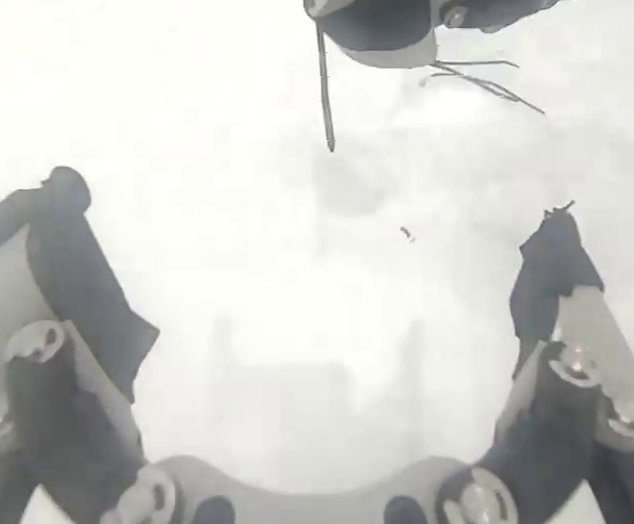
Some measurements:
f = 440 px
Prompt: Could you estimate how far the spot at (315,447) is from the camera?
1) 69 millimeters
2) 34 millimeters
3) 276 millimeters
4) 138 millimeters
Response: 3)

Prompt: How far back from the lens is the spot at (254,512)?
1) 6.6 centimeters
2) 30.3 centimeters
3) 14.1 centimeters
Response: 1)

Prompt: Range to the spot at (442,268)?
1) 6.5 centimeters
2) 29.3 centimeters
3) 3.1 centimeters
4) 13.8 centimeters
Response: 2)

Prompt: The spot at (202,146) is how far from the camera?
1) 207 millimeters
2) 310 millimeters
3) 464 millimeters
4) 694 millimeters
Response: 2)

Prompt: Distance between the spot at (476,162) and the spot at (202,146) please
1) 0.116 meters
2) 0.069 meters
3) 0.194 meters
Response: 3)

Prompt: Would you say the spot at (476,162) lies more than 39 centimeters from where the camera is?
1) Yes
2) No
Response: 2)

